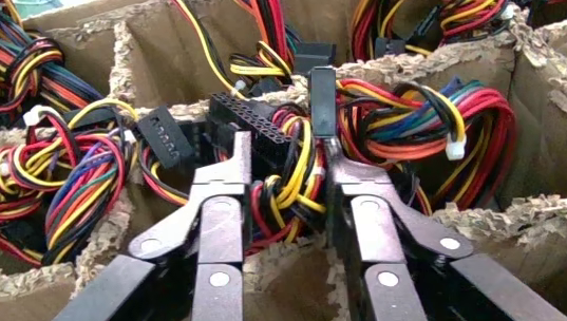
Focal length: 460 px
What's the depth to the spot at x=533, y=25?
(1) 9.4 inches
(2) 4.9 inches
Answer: (1)
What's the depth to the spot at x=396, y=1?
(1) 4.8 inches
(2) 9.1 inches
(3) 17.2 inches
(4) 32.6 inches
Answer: (2)
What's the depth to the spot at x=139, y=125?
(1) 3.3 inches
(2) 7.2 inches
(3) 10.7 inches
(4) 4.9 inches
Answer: (2)
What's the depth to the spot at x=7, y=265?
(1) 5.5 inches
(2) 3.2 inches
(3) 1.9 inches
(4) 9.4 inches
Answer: (4)
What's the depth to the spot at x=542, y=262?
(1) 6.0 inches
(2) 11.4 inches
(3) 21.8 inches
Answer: (1)
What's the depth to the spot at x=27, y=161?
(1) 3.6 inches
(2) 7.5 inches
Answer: (2)
